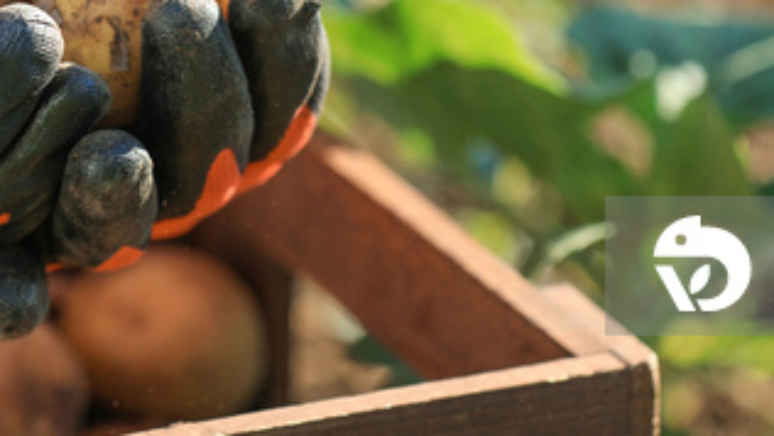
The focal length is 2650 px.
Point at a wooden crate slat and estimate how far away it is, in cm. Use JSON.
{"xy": [400, 263], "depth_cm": 79.0}
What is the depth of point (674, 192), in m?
0.890
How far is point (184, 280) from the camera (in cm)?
84.3
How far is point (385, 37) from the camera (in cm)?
92.1
